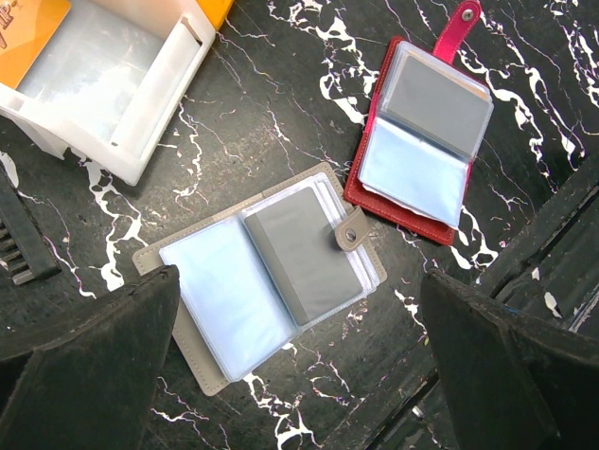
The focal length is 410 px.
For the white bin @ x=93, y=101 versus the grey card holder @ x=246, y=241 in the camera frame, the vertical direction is up.
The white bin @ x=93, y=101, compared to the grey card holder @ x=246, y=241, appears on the left side in the image.
